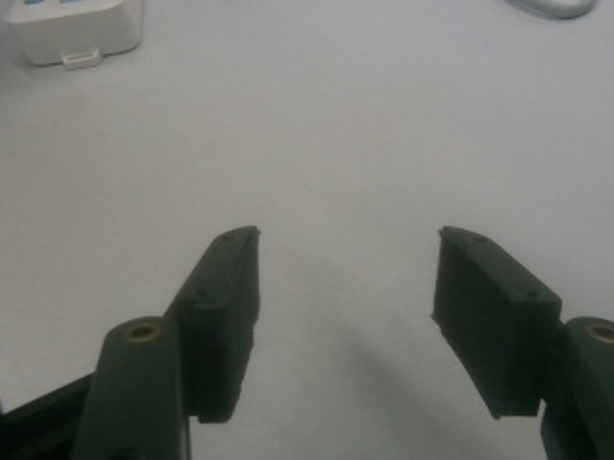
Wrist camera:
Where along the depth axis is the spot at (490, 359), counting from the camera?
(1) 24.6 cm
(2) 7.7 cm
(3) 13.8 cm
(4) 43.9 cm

(2)

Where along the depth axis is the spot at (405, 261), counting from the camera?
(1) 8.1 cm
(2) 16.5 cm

(2)

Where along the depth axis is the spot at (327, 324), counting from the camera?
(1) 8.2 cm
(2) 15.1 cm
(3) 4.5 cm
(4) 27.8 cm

(2)

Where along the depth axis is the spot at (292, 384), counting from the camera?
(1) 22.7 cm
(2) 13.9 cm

(2)

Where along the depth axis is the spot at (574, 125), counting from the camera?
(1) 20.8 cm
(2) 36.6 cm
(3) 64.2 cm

(1)

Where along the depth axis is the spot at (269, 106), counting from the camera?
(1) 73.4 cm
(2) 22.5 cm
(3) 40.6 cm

(2)

